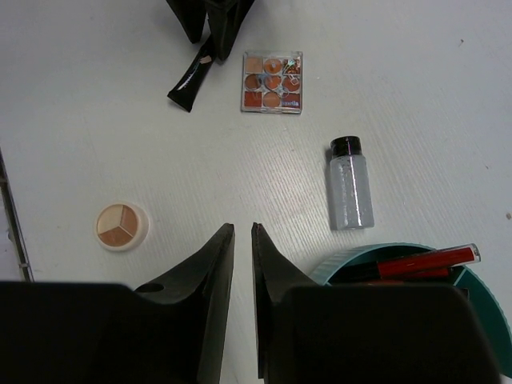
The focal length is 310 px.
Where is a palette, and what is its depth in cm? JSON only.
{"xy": [273, 74], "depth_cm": 34.8}
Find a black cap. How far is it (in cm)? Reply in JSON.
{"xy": [346, 146], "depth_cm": 30.7}
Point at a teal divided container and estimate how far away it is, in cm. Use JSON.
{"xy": [490, 314], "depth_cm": 22.5}
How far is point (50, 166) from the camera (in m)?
0.329
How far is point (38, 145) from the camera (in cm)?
33.3
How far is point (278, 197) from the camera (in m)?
0.327
